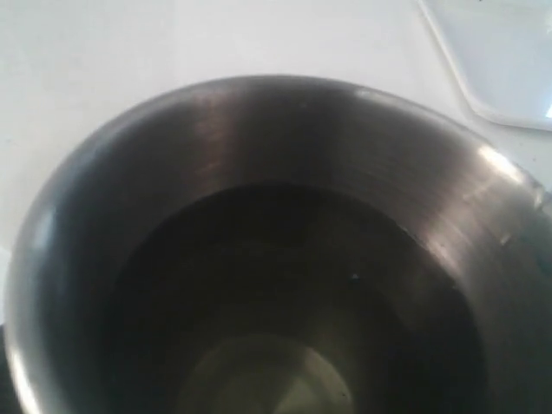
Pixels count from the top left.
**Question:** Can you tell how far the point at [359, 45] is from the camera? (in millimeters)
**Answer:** 384mm

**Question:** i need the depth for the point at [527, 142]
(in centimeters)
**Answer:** 31.0cm

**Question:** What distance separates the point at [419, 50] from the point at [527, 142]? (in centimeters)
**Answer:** 13.6cm

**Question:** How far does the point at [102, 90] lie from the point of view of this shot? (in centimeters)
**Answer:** 28.3cm

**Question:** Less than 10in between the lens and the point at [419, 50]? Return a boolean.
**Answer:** false

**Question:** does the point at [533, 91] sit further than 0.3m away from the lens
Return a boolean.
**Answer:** true

